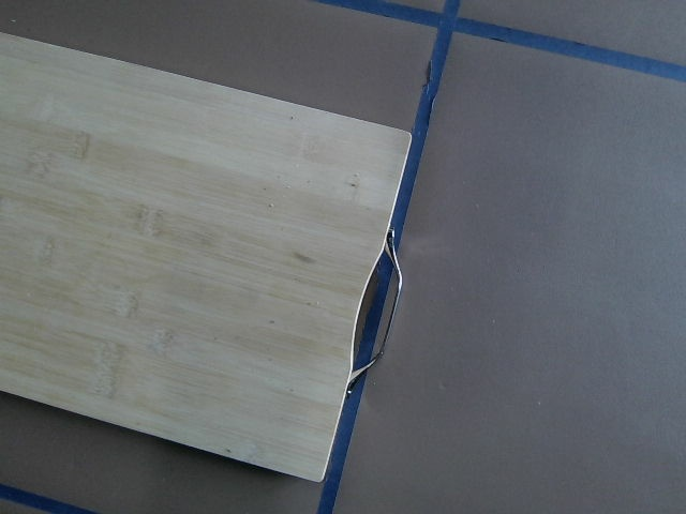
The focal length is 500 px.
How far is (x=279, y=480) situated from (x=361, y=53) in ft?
1.015

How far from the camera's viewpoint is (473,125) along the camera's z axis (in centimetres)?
34.9

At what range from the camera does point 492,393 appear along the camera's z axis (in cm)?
34.6

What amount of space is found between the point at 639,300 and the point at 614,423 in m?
0.087

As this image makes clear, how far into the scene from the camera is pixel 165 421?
34.6cm

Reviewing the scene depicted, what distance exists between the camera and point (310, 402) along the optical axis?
34.1 centimetres

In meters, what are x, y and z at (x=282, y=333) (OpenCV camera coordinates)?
(-0.043, 0.054, 0.343)

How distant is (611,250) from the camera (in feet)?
1.128

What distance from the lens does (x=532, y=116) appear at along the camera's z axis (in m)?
0.348

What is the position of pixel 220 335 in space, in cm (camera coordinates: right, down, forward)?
(-8.6, 5.6, 34.5)

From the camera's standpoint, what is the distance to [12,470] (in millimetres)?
358

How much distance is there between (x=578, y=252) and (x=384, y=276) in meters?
0.136

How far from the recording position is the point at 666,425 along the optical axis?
34.0cm

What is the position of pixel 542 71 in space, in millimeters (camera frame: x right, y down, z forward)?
(139, -130, 348)

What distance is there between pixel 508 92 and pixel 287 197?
6.76 inches

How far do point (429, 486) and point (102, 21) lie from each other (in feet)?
1.351

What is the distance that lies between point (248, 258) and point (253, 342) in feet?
0.191

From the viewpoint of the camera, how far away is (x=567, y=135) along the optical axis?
346mm
